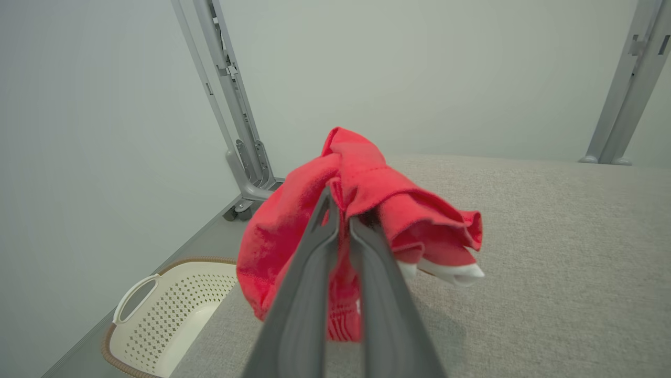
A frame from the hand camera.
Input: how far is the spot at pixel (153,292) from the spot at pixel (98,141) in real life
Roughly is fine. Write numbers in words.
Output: three hundred fifty-nine millimetres
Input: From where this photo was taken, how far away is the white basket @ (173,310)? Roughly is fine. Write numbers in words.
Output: six hundred four millimetres
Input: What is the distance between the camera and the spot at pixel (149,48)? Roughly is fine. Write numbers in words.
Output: six hundred eleven millimetres
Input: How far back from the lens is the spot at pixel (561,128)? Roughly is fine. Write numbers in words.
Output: five hundred eighty millimetres
